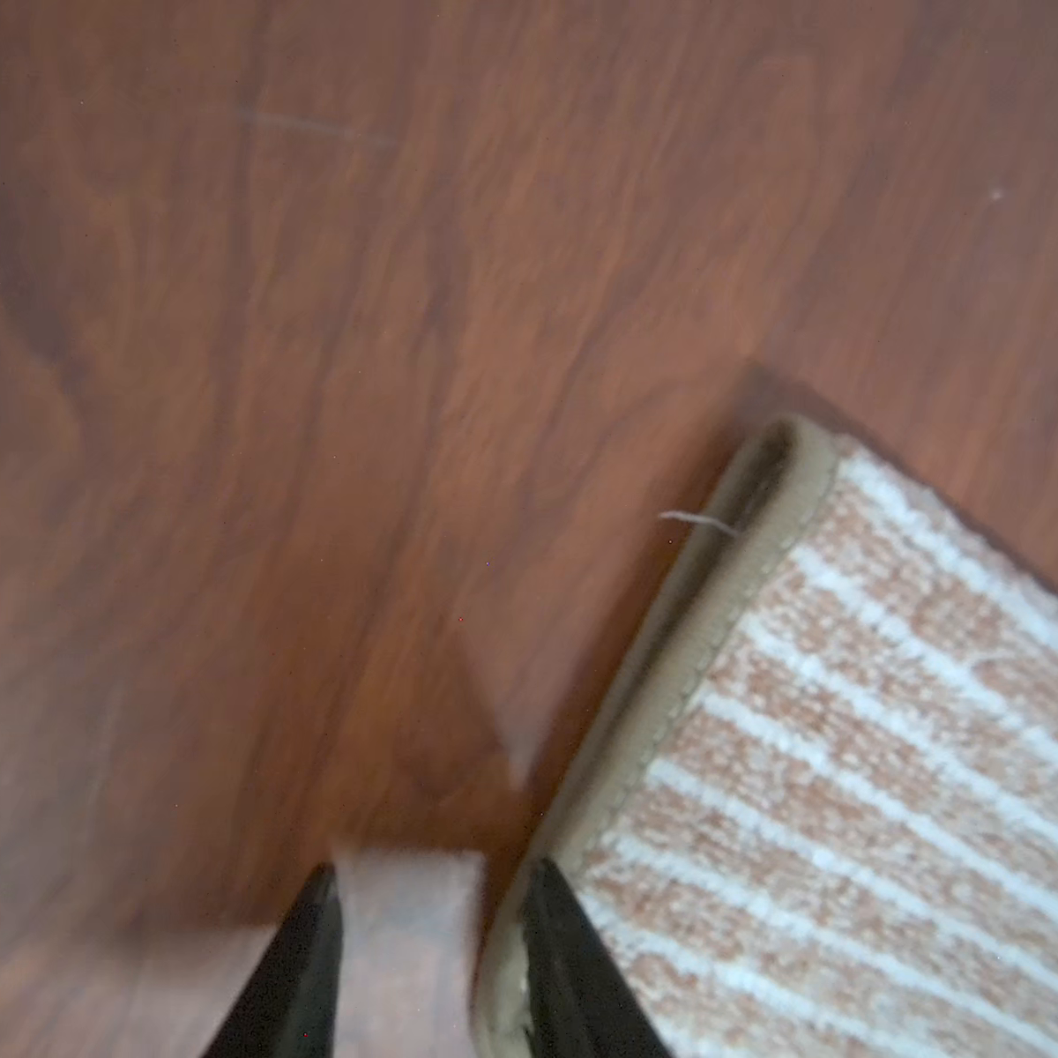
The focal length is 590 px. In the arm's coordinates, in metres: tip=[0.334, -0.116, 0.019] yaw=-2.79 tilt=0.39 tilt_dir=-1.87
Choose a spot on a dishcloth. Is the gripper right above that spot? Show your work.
Dishcloth: at (934, 780)
Going straight down, the gripper lands at: (432, 847)
Gap right in the image ≈ 0.094 m
Gap up in the image ≈ 0.005 m
Image right, in the arm's axes = (cos(yaw), sin(yaw)) = (cos(-2.79), sin(-2.79)) = (-0.939, -0.344)
Image up, in the arm's axes = (-sin(yaw), cos(yaw)) = (0.344, -0.939)
Move = gap right · image right + gap up · image up = 0.094 · (-0.939, -0.344) + 0.005 · (0.344, -0.939) = (-0.087, -0.037) m
Goal = tip + move = (0.334, -0.116) + (-0.087, -0.037) = (0.247, -0.153) m
Distance to move = √((-0.087)² + (-0.037)²) = 0.095 m
Lined up (within 0.02 m)? 0.095 ≥ 0.02, so no
